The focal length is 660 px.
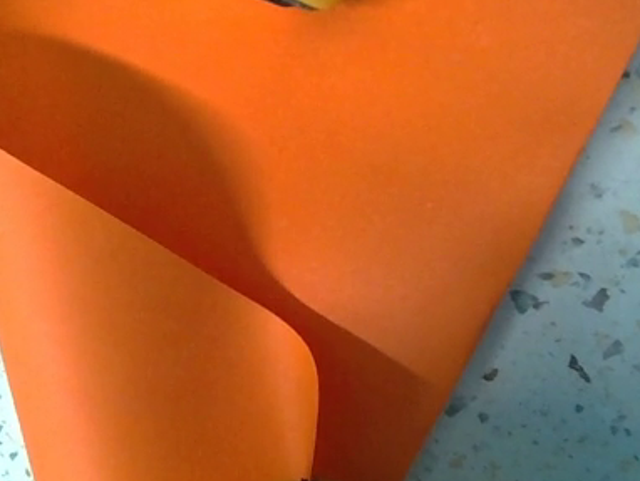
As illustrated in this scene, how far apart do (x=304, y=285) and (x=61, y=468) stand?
0.050 metres

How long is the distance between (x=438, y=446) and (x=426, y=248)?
30 millimetres

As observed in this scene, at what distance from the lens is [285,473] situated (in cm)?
9.8

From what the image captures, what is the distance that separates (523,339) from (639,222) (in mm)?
23

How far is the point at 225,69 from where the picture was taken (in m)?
0.105

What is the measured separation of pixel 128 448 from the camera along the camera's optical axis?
0.100 m

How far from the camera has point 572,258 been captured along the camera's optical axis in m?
0.094

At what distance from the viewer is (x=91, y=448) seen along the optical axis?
101mm

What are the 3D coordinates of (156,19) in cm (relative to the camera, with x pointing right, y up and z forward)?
(-2.7, 3.6, 10.7)

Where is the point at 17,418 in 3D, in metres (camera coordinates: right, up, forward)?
(-0.054, -0.032, 0.114)

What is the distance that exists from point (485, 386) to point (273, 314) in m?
0.033

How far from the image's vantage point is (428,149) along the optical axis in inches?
3.79

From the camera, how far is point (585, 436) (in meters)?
0.092

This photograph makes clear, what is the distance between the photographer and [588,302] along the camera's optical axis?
0.093 meters

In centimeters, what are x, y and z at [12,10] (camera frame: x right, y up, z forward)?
(-5.2, 3.9, 11.2)

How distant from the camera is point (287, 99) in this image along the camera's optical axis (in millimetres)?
102

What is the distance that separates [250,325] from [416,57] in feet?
0.154

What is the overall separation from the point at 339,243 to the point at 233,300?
0.061ft
